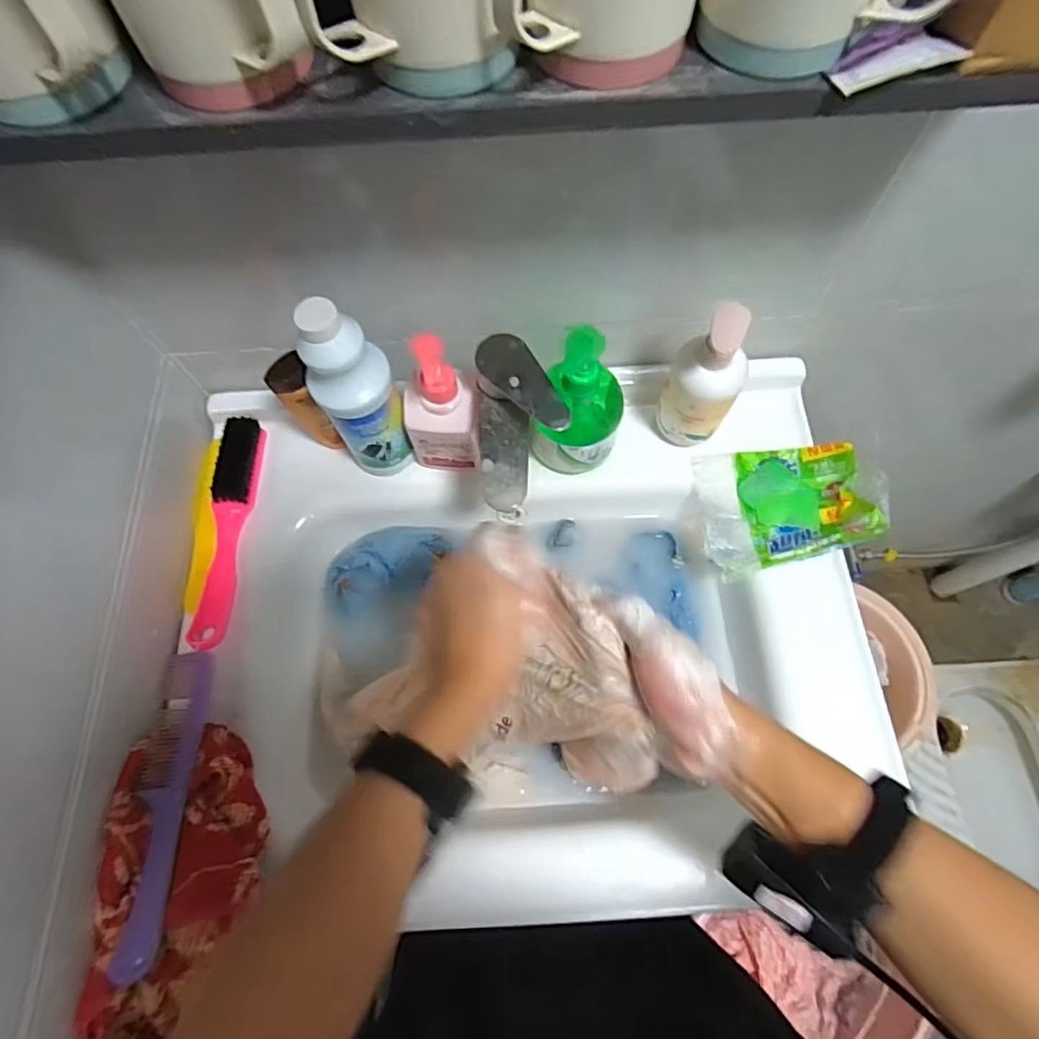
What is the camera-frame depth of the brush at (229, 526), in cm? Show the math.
Edges: (248, 417), (201, 651)
True size parallel to the image plane ≈ 22.1 cm
Size in the image = √((248 - 201)² + (651 - 417)²) = 239 px
Focal length ≈ 570 px
Distance = focal length · true size / size in the image = 570 · 22.1 / 239 = 52.7 cm
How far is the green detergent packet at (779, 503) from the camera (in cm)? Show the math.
Edges: (700, 521), (885, 489)
True size parallel to the image plane ≈ 17.3 cm
Size in the image = √((885 - 700)² + (521 - 489)²) = 188 px
Distance = focal length · true size / size in the image = 570 · 17.3 / 188 = 52.5 cm
